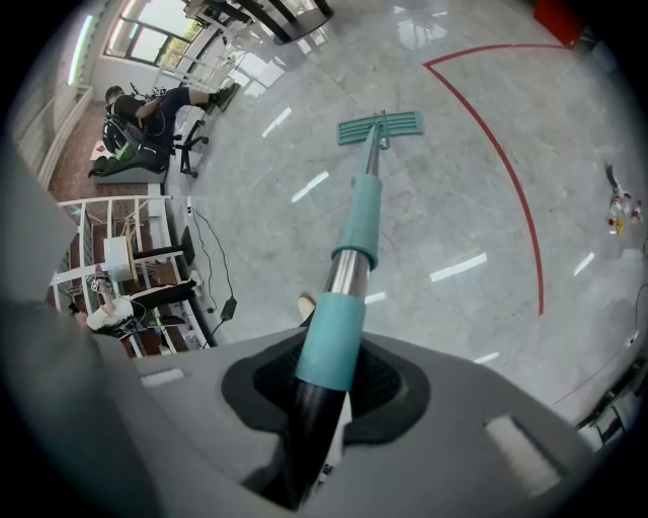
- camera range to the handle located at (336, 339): 7.6 cm
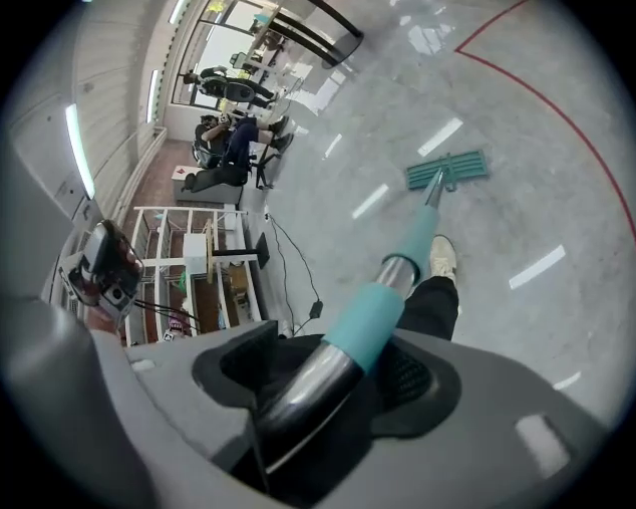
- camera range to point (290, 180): 129.0 cm
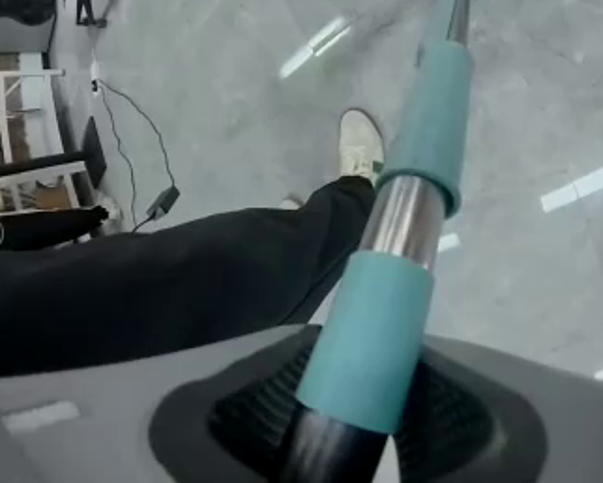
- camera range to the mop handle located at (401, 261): 8.9 cm
